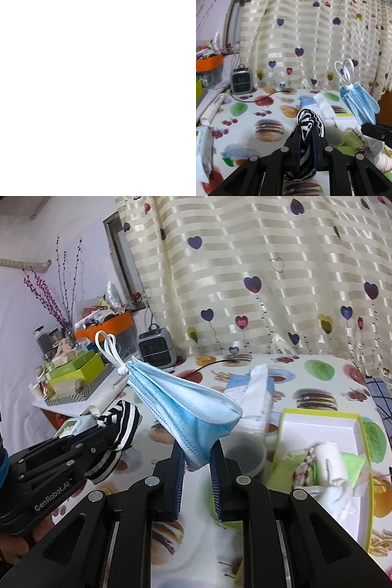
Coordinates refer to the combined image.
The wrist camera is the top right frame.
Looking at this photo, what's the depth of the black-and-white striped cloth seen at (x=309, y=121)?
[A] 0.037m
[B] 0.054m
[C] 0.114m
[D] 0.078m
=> C
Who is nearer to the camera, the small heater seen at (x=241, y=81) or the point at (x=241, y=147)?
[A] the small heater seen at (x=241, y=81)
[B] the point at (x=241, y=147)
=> B
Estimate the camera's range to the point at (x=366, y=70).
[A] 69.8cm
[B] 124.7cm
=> A
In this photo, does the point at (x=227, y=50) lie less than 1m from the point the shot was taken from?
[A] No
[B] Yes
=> B
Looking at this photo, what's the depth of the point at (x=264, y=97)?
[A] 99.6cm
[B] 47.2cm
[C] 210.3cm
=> B
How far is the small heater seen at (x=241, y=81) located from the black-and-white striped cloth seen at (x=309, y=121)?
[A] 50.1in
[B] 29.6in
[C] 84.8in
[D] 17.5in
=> D
